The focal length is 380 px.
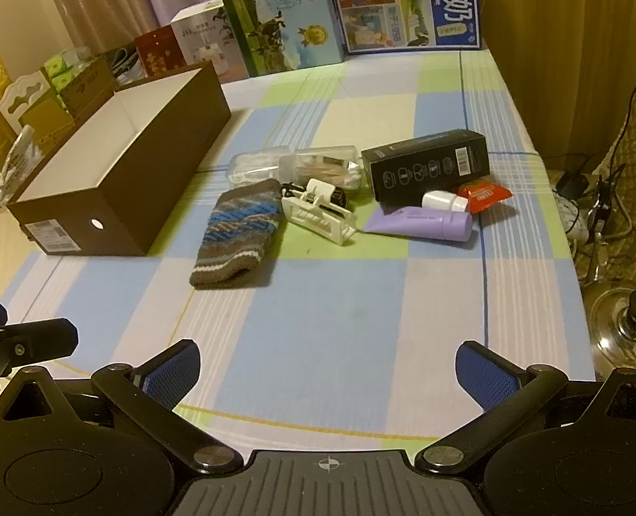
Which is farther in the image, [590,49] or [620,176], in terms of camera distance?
[620,176]

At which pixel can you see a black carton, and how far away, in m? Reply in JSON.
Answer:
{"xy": [426, 166], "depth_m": 0.372}

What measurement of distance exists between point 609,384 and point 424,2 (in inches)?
29.23

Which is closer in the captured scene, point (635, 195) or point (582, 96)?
point (635, 195)

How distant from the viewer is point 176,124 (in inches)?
20.10

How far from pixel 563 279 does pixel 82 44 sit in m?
2.32

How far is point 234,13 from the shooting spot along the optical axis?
643 millimetres

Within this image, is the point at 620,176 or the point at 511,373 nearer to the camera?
the point at 511,373

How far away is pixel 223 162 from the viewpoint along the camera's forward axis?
0.57 m

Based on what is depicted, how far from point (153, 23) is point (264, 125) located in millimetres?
1416

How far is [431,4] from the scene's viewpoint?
0.59 meters

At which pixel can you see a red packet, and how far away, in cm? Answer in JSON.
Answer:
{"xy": [484, 195], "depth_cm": 36.1}

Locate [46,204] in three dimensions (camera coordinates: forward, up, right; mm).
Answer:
(422, 67, -358)

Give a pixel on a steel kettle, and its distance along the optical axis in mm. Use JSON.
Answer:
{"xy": [635, 327], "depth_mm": 369}

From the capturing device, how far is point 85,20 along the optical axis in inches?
60.14

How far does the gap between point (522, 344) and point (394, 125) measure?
362mm

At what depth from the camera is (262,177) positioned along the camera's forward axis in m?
0.49

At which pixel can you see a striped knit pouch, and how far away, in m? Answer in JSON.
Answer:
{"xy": [238, 239], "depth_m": 0.408}

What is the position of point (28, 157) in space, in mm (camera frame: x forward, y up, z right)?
(1074, 346, -1031)

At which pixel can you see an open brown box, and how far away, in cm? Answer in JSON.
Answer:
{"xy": [131, 181], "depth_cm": 43.0}

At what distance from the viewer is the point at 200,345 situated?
356 millimetres

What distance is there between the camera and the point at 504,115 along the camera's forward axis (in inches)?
19.23

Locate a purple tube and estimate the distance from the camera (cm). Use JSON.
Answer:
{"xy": [421, 223], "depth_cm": 36.9}
